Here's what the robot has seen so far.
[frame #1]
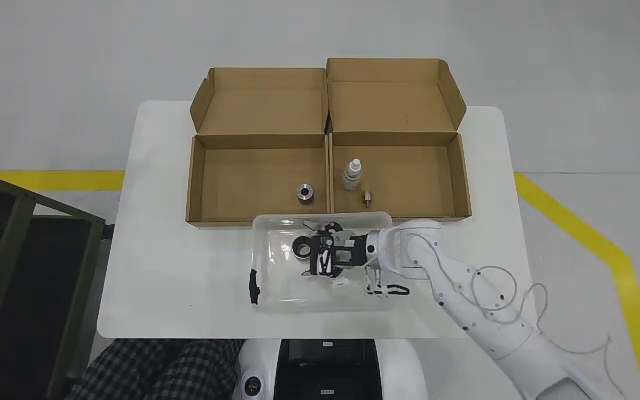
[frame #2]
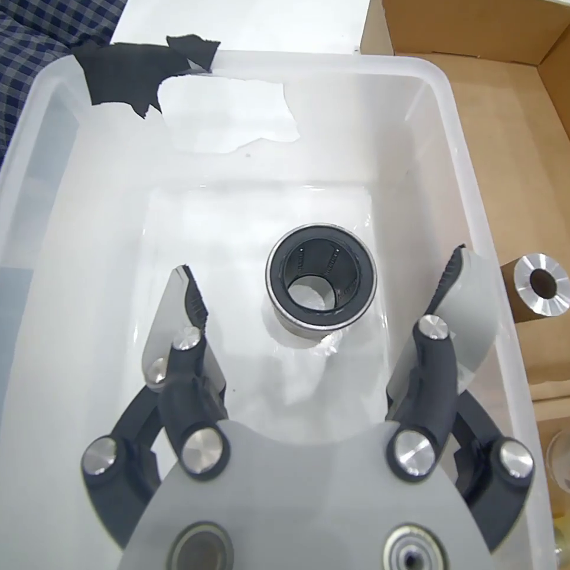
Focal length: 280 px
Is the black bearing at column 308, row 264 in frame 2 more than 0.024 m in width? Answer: Yes.
